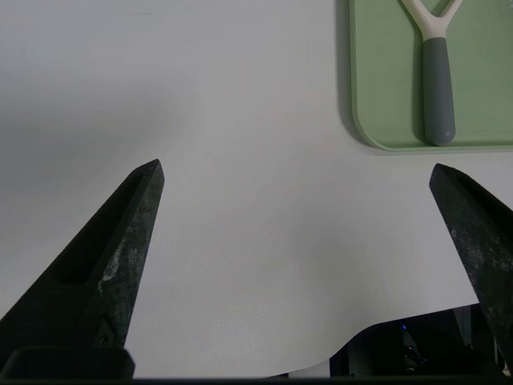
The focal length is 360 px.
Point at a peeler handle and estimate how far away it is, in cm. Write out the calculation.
Pixel: (439, 113)
Endpoints: (434, 37), (440, 145)
Span in the image = sqrt((440 - 434)**2 + (145 - 37)**2) = 108 px
True span ~ 8.5 cm
Depth = focal length * true span / span in the image = 360 * 8.5 / 108 = 28.3 cm
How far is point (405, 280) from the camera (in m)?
0.302
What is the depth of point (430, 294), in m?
0.310
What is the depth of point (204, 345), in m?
0.252
